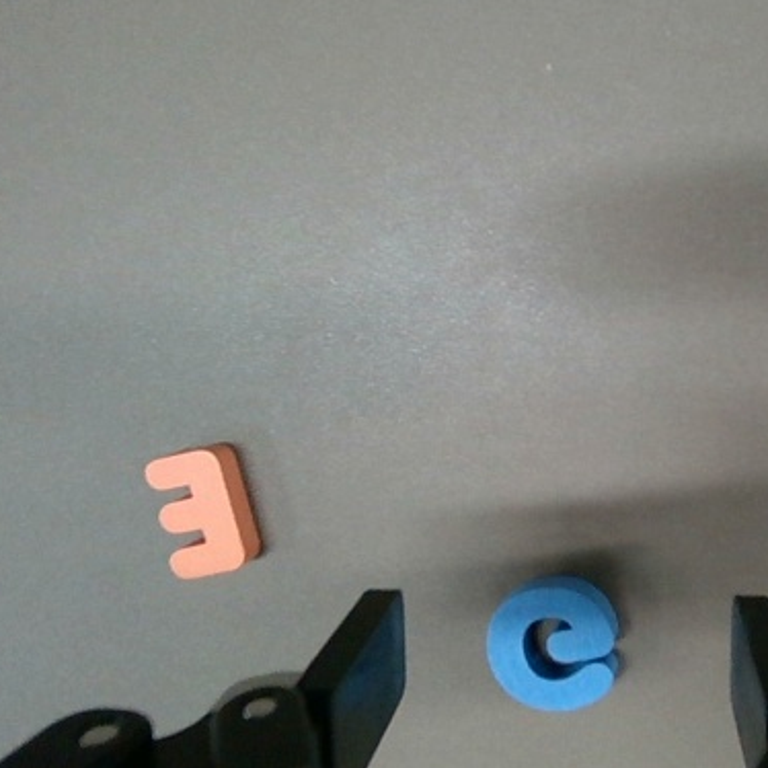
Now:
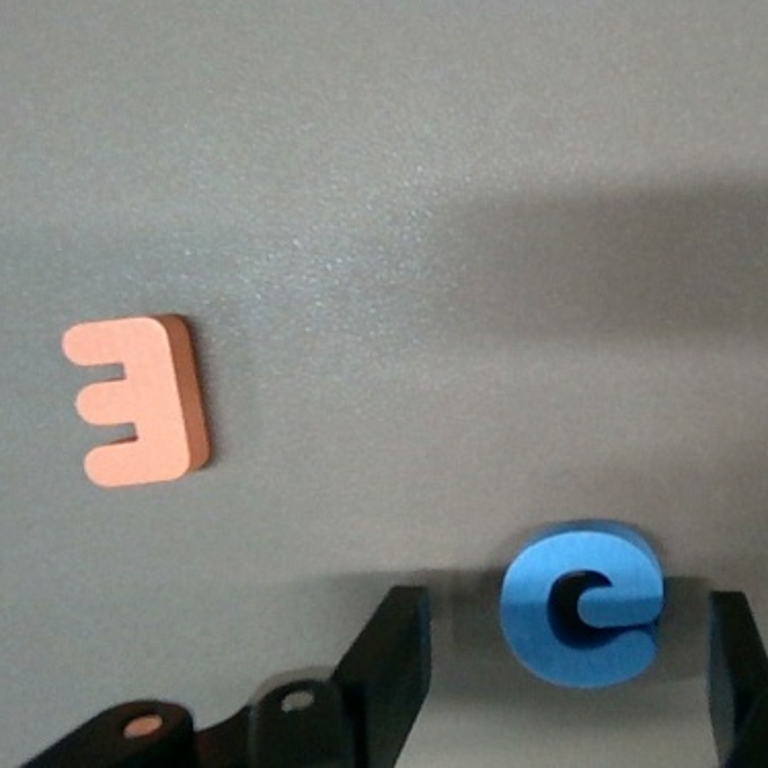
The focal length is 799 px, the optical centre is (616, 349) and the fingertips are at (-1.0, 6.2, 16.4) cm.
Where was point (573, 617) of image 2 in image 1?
[544, 654]
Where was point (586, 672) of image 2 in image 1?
[559, 698]
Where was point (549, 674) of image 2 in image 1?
[530, 700]
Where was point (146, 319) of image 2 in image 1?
[202, 451]
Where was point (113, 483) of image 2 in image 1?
[192, 576]
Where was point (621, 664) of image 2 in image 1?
[586, 690]
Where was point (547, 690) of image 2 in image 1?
[535, 713]
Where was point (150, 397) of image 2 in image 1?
[211, 508]
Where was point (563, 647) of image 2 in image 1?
[538, 679]
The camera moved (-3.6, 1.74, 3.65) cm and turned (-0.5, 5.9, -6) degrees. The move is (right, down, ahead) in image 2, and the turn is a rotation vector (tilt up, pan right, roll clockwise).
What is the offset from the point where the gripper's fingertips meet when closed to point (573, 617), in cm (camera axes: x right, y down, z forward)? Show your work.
Match in image 1: (544, 654)
Lens distortion: small
With the camera's turn undone = (544, 654) rotated by (0.5, -5.9, 6) degrees = (429, 637)
Parallax in x = 429 − 573 = -144 px
Pixels from centre = 429 − 616 = -187 px
Depth = (focal length × move right − pixels from centre × move ahead) / parallax = (799 × (-3.6) − (-187) × 3.65) / (-144) = (-2876.4 − (-682.55)) / (-144) = -2193.85 / (-144) = 15.2 cm
Right of the camera = (x − centre x) × depth / focal length = (573 − 616) × 15.2 / 799 = -0.8 cm
Down from the camera = (y − centre y) × depth / focal length = (617 − 349) × 15.2 / 799 = 5.1 cm
From the fingertips = (right, down, depth) − fingertips = (-0.8, 5.1, 15.2) − (-1.0, 6.2, 16.4) = (0.2, -1.1, -1.2) cm
Would the fingertips close on that exact spot? maybe
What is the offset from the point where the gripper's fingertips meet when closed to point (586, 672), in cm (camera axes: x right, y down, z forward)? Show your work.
Match in image 1: (559, 698)
Lens distortion: small
With the camera's turn undone = (559, 698) rotated by (0.5, -5.9, 6) degrees = (439, 683)
Parallax in x = 439 − 586 = -147 px
Pixels from centre = 439 − 616 = -177 px
Depth = (focal length × move right − pixels from centre × move ahead) / parallax = (799 × (-3.6) − (-177) × 3.65) / (-147) = (-2876.4 − (-646.05)) / (-147) = -2230.35 / (-147) = 15.2 cm
Right of the camera = (x − centre x) × depth / focal length = (586 − 616) × 15.2 / 799 = -0.6 cm
Down from the camera = (y − centre y) × depth / focal length = (672 − 349) × 15.2 / 799 = 6.1 cm
From the fingertips = (right, down, depth) − fingertips = (-0.6, 6.1, 15.2) − (-1.0, 6.2, 16.4) = (0.4, -0.1, -1.2) cm
Would the fingertips close on that exact spot? yes
